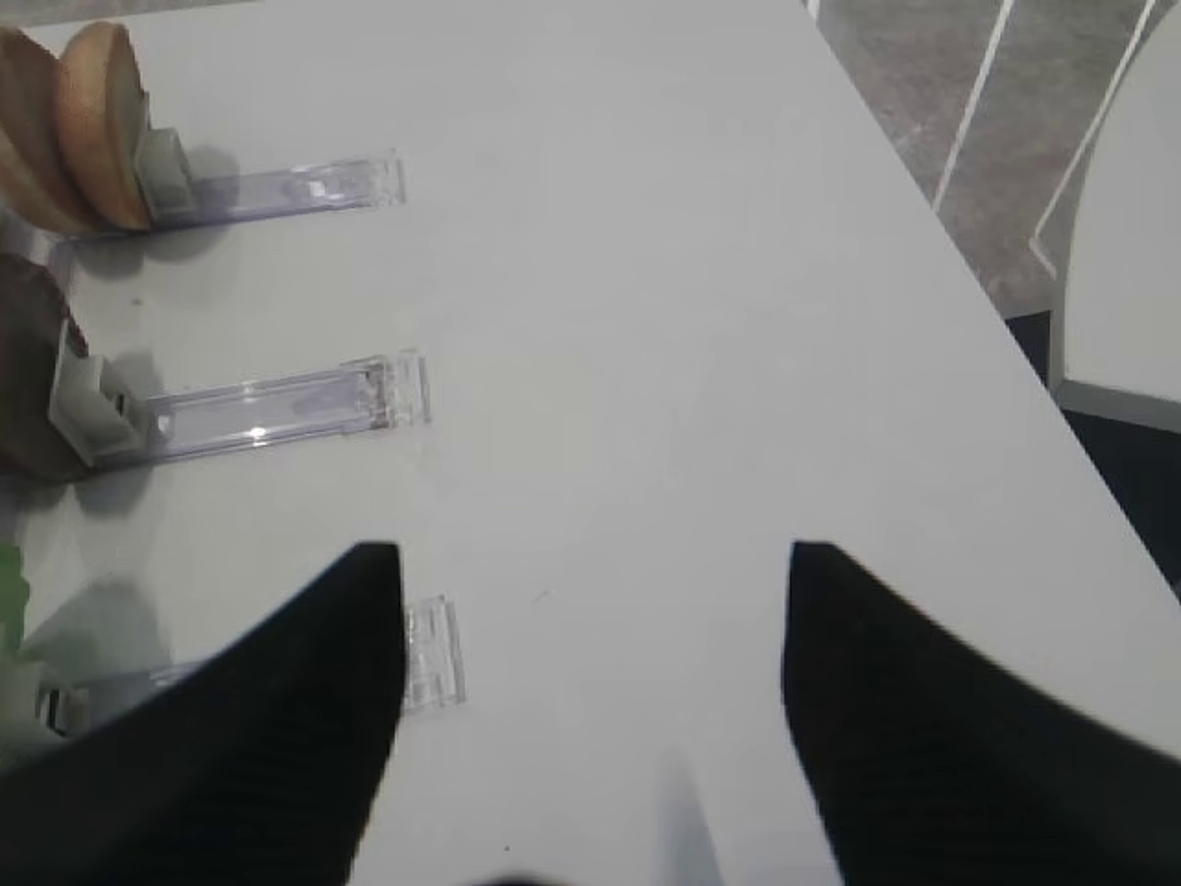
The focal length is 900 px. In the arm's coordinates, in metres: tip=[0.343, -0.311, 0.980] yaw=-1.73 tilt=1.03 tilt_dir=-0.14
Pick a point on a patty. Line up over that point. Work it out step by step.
Patty: pixel (30, 370)
Spot straight below the gripper: below the image
Gap right in the image ≈ -0.213 m
Gap up in the image ≈ 0.165 m
Image right, in the arm's axes = (cos(yaw), sin(yaw)) = (cos(-1.73), sin(-1.73)) = (-0.159, -0.987)
Image up, in the arm's axes = (-sin(yaw), cos(yaw)) = (0.987, -0.159)
Move = gap right * image right + gap up * image up = -0.213 * (-0.159, -0.987) + 0.165 * (0.987, -0.159) = (0.197, 0.184) m
New position = tip + move = (0.343, -0.311) + (0.197, 0.184) = (0.540, -0.127) m
Length of the move = sqrt(0.197^2 + 0.184^2) = 0.270 m
Lined up before moving (within 0.02 m)? 0.270 >= 0.02, so no
